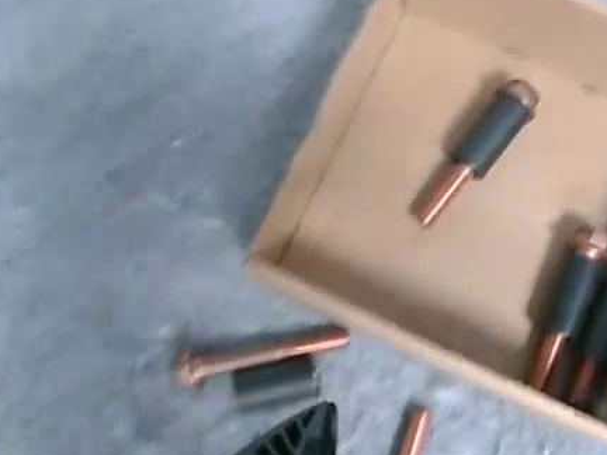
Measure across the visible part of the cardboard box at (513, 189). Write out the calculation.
Actual span: about 15.1 cm
Opposite edges: (432, 363), (601, 3)
Span in the image = sqrt((601 - 432)^2 + (363 - 3)^2) = 398 px
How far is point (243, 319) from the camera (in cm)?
27.9
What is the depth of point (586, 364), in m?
0.262
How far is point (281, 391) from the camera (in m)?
0.263
